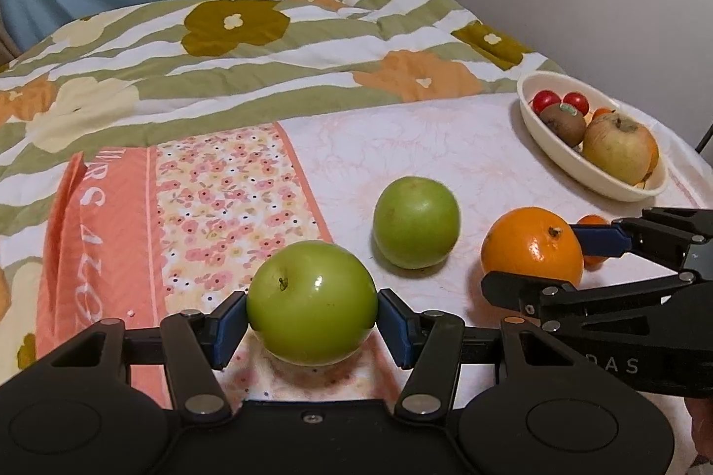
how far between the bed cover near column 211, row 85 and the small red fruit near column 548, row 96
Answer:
The bed cover near column 211, row 85 and the small red fruit near column 548, row 96 are 0.577 m apart.
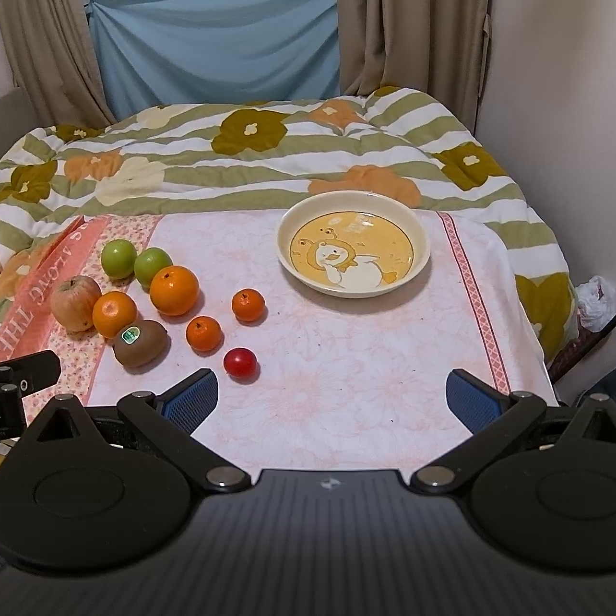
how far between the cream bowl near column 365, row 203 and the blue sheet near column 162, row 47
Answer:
The cream bowl near column 365, row 203 and the blue sheet near column 162, row 47 are 1.454 m apart.
